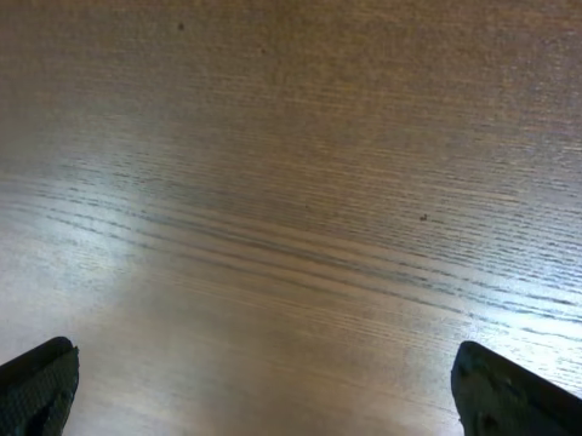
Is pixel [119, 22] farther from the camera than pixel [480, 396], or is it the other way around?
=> Pixel [119, 22].
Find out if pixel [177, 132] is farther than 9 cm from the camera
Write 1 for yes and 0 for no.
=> 1
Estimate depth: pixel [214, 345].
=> 27.2 cm.
